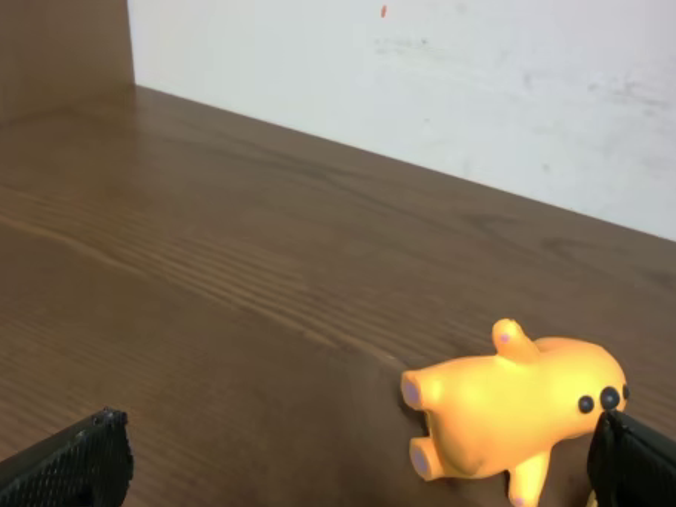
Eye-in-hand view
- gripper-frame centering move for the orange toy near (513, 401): Right 82 mm / down 97 mm.
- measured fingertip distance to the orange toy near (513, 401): 175 mm.
